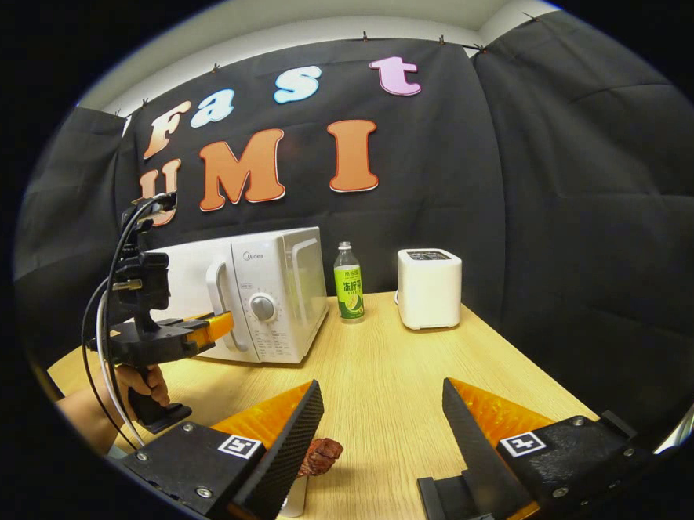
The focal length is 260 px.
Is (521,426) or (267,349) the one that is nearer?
(521,426)

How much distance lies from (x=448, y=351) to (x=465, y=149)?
2.350 ft

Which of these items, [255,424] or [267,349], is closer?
[255,424]

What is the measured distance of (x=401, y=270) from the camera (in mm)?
518

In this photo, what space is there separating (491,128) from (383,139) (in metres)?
0.400

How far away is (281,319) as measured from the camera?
1.180 ft

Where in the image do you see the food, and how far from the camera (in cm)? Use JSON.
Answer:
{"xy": [321, 456], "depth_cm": 11.4}

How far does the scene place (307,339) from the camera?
0.420 m

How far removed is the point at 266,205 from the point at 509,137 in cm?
86.9

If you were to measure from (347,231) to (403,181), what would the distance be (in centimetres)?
25.4

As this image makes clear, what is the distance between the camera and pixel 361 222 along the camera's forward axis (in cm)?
76.8

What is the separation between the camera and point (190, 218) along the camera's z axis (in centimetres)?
79.5

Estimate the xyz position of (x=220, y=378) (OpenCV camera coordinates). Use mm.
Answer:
(-226, 223, 341)

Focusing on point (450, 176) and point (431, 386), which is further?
point (450, 176)

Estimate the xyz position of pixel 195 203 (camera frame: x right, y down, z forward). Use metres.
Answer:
(-0.573, -0.245, 0.783)

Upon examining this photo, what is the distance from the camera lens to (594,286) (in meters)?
0.414

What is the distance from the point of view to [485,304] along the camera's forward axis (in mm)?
770

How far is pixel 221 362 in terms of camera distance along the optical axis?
398 millimetres
